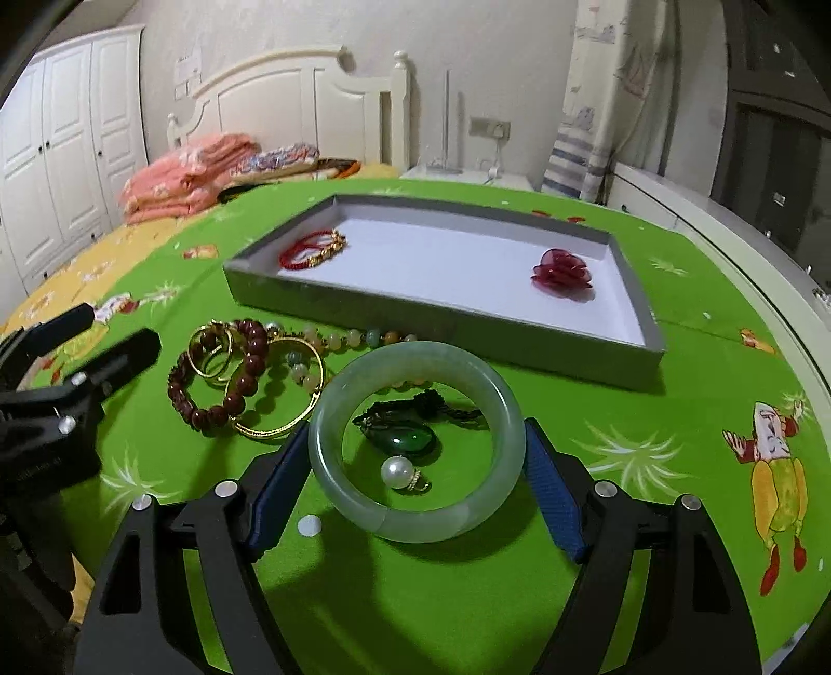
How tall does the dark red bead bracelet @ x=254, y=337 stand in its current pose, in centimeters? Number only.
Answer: 2.1
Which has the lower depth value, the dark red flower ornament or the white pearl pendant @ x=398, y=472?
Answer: white pearl pendant
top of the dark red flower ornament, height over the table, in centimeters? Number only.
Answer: 2.8
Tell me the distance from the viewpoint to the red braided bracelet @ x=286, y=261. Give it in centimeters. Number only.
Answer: 25.6
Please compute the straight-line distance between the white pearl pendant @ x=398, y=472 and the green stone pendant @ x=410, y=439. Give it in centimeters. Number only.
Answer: 1.8
